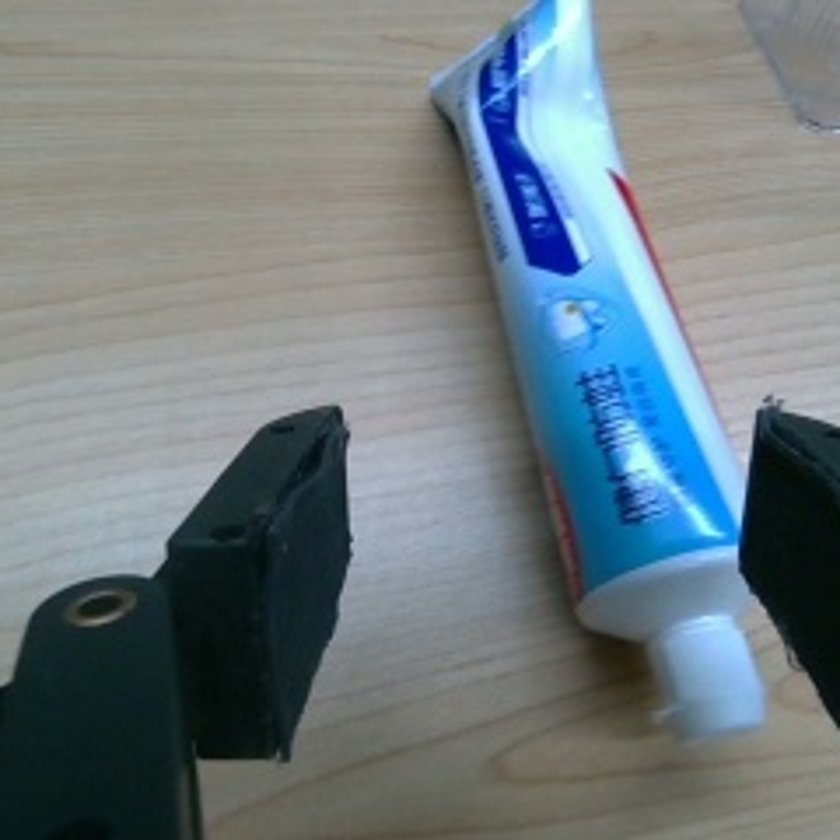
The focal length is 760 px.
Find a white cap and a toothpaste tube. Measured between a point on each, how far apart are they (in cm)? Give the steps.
White cap: at (705, 680), depth ≈ 13.1 cm
Toothpaste tube: at (610, 421), depth ≈ 14.0 cm
Difference across the image ≈ 4.7 cm
Depth difference = 14.0 - 13.1 = 0.9 cm
Straight-line distance = √(difference across the image² + depth difference²) = √(4.7² + 0.9²) = 4.8 cm
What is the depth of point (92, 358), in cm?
17.6
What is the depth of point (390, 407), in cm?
17.8
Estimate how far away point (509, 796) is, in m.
0.138
